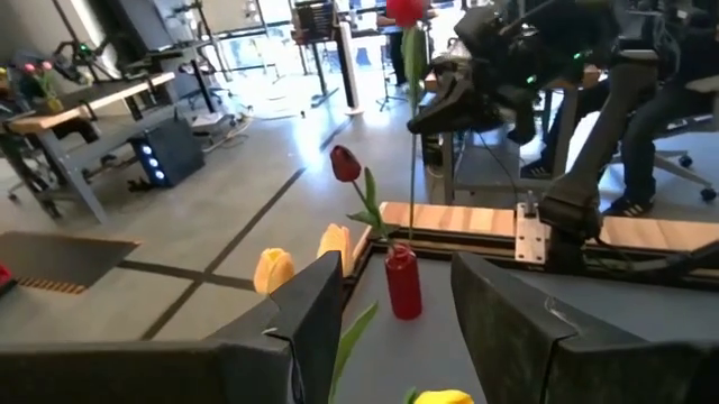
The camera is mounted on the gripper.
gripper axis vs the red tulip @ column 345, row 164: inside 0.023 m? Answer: No.
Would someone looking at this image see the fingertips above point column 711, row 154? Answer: No.
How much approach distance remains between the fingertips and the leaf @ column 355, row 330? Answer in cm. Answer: 17.3 cm.
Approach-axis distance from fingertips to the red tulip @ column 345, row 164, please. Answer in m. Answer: 0.324 m.
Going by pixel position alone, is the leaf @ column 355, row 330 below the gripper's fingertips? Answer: Yes.
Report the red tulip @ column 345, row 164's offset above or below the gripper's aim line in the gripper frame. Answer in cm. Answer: Down by 4.6 cm.
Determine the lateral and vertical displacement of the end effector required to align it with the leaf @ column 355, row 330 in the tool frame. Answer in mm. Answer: Left by 18 mm, then down by 163 mm.
